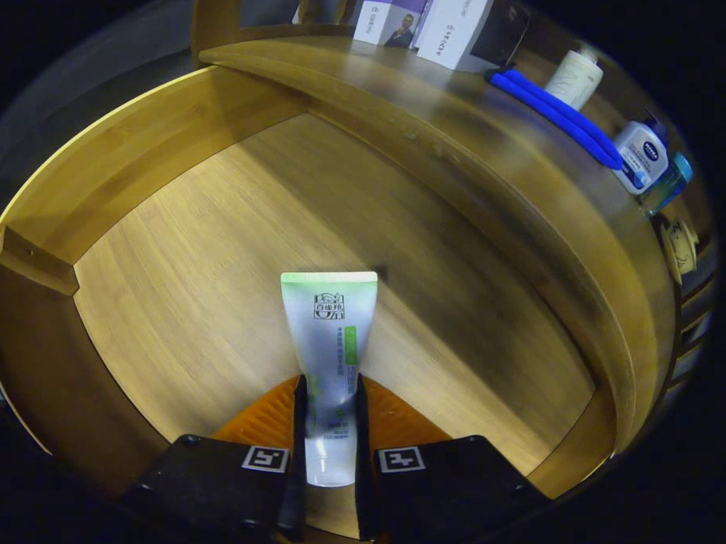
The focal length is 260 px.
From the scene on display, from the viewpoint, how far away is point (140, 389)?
11.1 cm

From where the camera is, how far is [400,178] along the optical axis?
0.690 ft

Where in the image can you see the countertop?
(458,124)

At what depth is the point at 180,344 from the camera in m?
0.132

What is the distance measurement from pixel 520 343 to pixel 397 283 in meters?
0.115

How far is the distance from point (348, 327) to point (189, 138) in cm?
20.0

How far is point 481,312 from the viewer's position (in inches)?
6.89

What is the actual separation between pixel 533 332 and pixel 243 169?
11.29 inches

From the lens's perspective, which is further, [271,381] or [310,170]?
[310,170]

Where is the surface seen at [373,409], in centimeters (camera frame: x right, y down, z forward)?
(0.6, 7.1, 10.3)

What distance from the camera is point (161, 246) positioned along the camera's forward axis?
0.153 meters

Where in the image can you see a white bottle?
[574,77]

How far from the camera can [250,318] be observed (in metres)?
0.149

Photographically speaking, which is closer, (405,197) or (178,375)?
(178,375)

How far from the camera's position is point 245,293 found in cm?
15.5

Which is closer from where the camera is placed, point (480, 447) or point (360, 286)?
point (480, 447)

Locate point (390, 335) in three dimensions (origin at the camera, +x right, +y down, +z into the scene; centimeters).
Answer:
(1.8, 4.5, 16.0)

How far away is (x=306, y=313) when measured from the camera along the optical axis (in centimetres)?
13.5

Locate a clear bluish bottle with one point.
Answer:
(670, 184)

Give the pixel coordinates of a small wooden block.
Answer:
(36,260)

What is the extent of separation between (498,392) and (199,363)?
0.679 ft

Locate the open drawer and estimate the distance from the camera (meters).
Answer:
(203, 298), 0.148 meters
